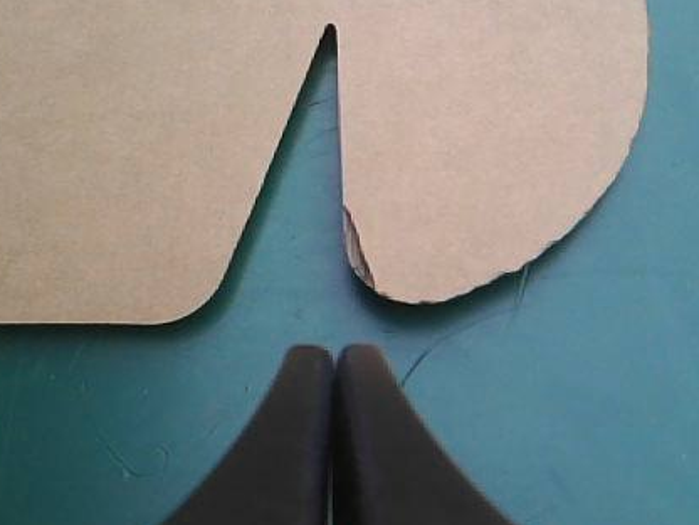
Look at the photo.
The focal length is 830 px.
Input: How far back from the lens is the narrow notch, in centimeters?
Output: 25.2 centimeters
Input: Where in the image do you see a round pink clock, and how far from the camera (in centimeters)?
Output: I'd need a view that shows the round pink clock, and this one doesn't.
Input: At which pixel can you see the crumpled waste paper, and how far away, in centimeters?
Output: I can't tell, because I don't see any crumpled waste paper.
Input: How far do you reckon the point at (32, 105) is from the point at (192, 162), in centimeters?
Output: 5.4 centimeters
